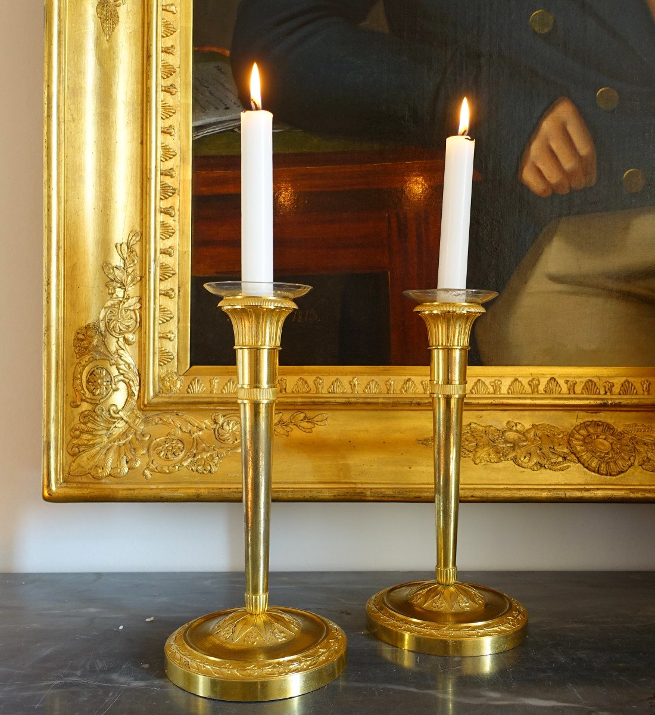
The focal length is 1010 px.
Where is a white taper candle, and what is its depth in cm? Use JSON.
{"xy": [256, 189], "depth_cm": 71.5}
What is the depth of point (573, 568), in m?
0.994
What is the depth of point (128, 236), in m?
0.931
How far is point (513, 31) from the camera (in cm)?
94.1
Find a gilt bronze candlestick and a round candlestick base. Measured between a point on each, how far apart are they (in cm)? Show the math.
Gilt bronze candlestick: at (256, 628), depth ≈ 73.2 cm
Round candlestick base: at (256, 654), depth ≈ 71.3 cm
Difference in the image plane ≈ 1.4 cm
Depth difference = 73.2 − 71.3 = 1.9 cm
Total distance = √(difference in the image plane² + depth difference²) = √(1.4² + 1.9²) = 2.4 cm
